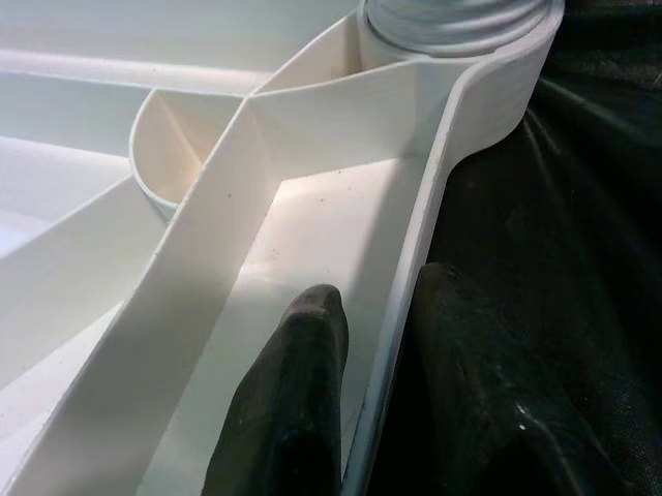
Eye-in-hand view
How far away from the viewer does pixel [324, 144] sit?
The depth is 145 millimetres.
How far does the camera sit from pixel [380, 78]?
It's about 116 millimetres away.
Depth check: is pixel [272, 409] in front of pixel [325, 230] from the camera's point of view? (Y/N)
Y
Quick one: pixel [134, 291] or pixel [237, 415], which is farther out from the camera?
Probably pixel [134, 291].
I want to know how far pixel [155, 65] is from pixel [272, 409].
Just about 197 millimetres.
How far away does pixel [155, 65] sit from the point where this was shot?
Pixel [155, 65] sits about 202 millimetres away.
